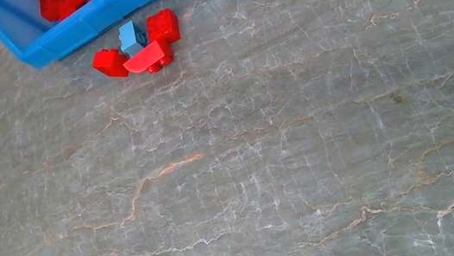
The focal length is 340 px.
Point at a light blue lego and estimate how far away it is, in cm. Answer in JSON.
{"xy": [134, 40], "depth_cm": 37.7}
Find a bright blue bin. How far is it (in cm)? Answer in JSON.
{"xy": [8, 8], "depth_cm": 44.2}
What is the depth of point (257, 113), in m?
0.322
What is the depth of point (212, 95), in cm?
35.0
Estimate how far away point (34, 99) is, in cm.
50.1
